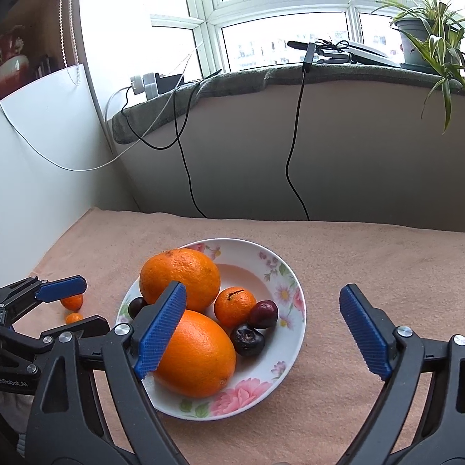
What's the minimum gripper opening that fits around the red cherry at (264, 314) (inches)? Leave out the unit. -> 0.8
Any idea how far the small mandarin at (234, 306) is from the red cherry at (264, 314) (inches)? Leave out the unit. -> 1.0
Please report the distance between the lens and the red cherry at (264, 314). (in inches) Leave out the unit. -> 6.1
